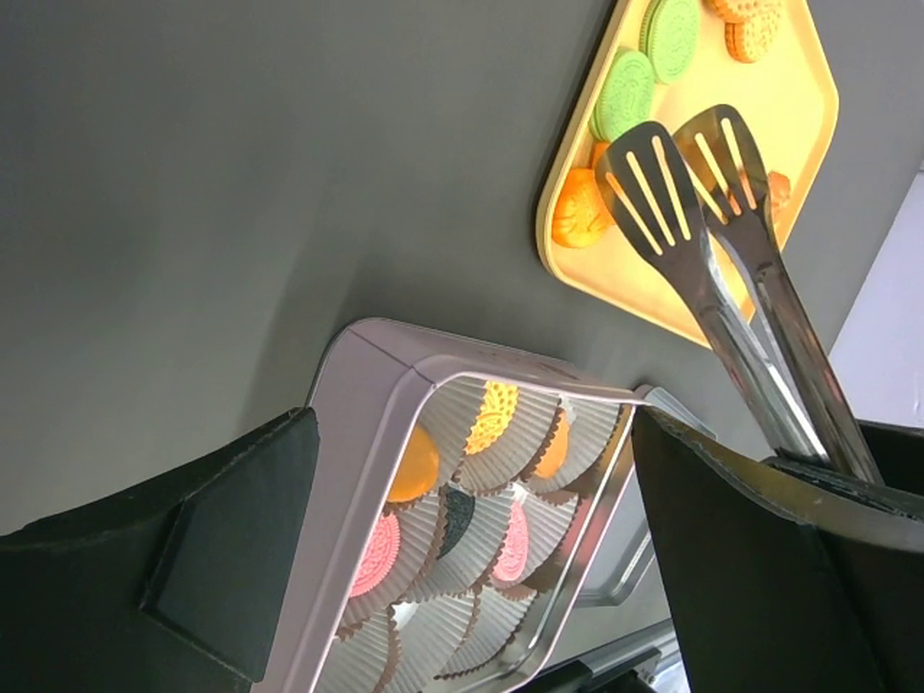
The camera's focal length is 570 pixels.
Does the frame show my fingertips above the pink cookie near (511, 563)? Yes
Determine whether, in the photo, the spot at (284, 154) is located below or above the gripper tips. Above
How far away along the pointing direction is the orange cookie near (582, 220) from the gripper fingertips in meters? 0.137 m
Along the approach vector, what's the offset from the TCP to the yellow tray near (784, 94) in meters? 0.318 m
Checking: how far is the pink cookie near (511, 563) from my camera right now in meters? 0.313 m
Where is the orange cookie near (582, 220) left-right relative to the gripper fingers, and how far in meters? Right 0.051 m
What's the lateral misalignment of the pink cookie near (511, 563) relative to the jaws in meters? Right 0.022 m
